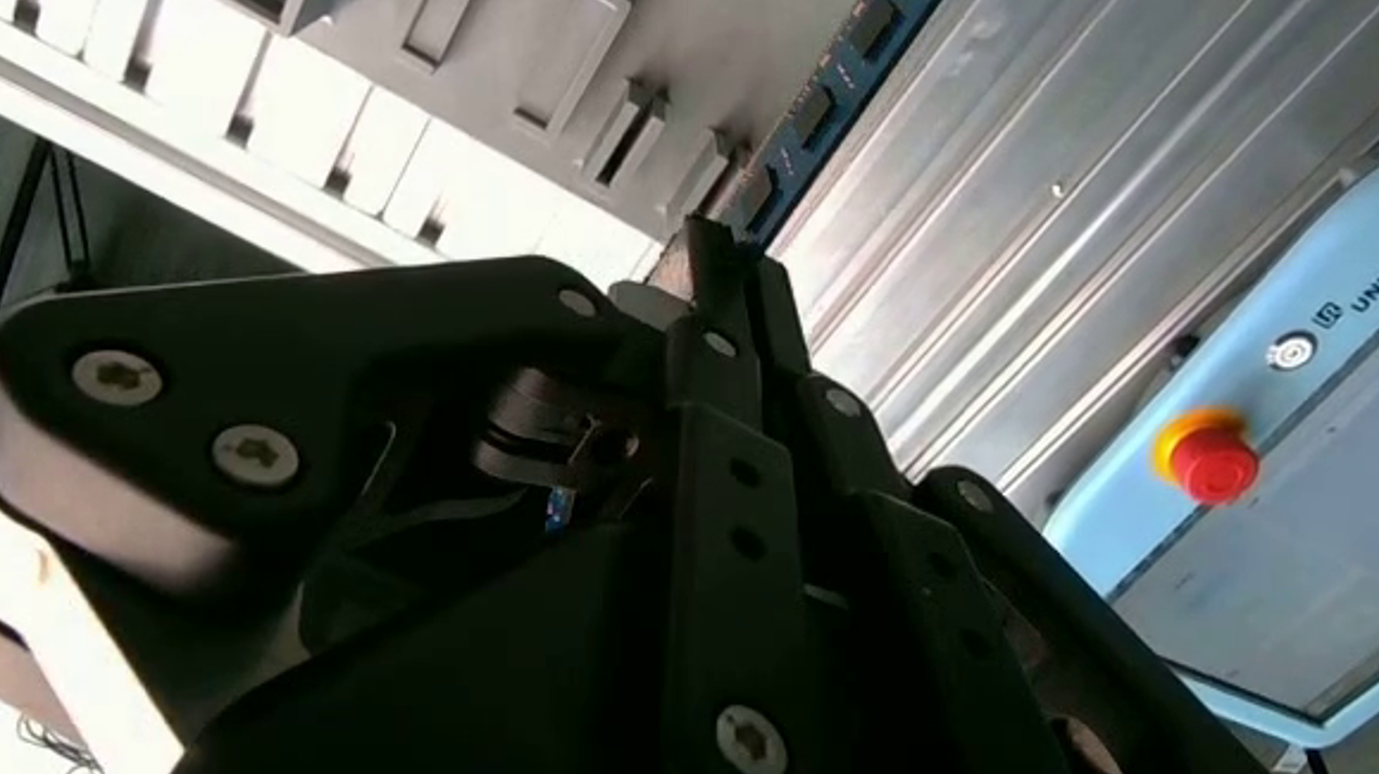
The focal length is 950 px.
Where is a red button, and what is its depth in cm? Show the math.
Pixel: (1213, 463)
Endpoints: (1185, 436), (1242, 493)
Size in the image = √((1242 - 1185)² + (493 - 436)²) = 81 px
Actual size ≈ 3.0 cm
Distance = focal length × actual size / size in the image = 950 × 3.0 / 81 = 35.2 cm
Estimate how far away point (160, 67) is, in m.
0.345
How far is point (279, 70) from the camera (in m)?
0.345
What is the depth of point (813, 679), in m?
0.075
